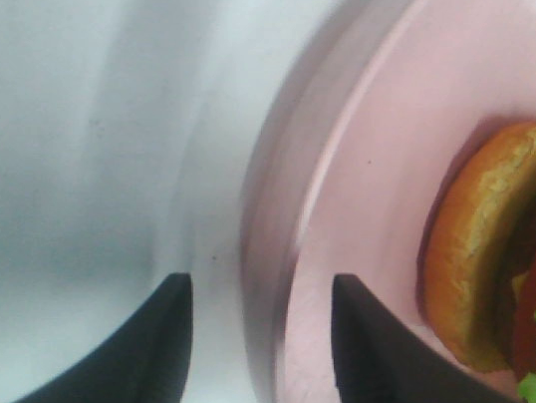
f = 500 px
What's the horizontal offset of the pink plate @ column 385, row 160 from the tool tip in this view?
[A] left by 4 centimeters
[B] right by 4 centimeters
B

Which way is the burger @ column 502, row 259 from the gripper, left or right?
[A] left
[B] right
B

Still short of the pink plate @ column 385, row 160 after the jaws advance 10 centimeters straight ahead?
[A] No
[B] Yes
A

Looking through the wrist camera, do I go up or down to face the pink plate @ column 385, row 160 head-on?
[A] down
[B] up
B

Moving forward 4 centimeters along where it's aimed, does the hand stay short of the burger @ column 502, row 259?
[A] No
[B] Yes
B

